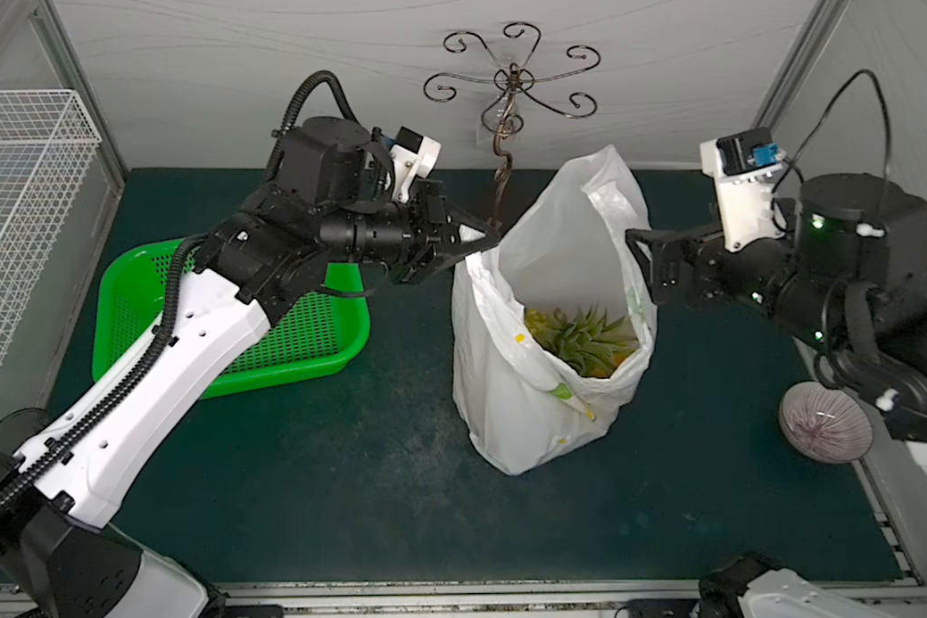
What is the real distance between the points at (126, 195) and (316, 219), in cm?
83.2
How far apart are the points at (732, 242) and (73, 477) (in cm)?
50.3
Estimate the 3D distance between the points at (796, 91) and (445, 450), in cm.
83.1
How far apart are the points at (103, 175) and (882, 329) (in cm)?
120.5
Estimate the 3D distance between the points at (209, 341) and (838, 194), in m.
0.434
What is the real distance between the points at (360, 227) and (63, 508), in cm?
29.6
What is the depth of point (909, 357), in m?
0.380
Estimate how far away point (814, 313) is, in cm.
45.1
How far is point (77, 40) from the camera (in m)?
1.054
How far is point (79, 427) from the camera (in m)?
0.418
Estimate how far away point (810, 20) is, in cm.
101.7
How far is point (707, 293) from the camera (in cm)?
54.2
